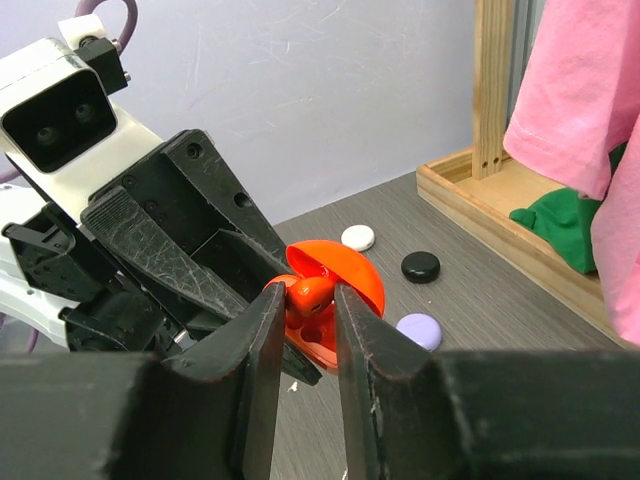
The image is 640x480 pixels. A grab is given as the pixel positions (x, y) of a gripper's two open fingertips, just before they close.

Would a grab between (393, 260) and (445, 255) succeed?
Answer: No

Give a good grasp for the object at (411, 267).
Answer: [[393, 272], [447, 269]]

